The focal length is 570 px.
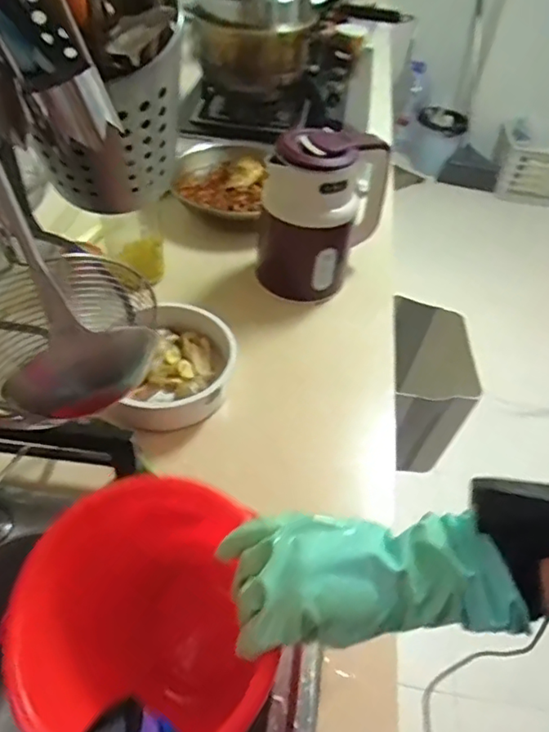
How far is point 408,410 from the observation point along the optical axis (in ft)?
2.843

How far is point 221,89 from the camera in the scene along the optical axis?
138.8 cm

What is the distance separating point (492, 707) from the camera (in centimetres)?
128.5

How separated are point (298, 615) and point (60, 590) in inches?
8.72

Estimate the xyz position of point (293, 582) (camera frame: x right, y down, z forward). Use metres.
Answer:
(0.013, 0.143, 0.375)

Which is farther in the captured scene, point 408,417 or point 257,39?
point 257,39

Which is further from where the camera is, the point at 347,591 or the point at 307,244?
the point at 307,244

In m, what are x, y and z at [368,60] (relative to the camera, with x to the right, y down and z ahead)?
(0.313, -1.011, 1.878)

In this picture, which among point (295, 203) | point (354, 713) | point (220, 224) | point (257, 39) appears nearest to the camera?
point (354, 713)

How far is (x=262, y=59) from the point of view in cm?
126.3

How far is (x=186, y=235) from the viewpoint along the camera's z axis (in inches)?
42.49

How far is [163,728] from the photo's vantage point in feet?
0.971

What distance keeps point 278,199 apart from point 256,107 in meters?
0.684

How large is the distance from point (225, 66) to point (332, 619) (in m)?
1.286

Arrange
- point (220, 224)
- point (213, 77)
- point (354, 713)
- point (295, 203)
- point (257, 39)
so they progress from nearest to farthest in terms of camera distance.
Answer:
point (354, 713) < point (295, 203) < point (220, 224) < point (257, 39) < point (213, 77)

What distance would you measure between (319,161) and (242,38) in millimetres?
633

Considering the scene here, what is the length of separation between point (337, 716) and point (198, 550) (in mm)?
196

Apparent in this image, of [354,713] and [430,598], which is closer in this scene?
[430,598]

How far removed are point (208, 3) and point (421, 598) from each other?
52.51 inches

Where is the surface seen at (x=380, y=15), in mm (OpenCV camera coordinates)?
(338, -1118, 1809)

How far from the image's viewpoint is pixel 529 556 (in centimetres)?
37.1

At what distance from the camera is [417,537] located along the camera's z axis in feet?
1.273

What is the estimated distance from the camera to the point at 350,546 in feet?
1.295
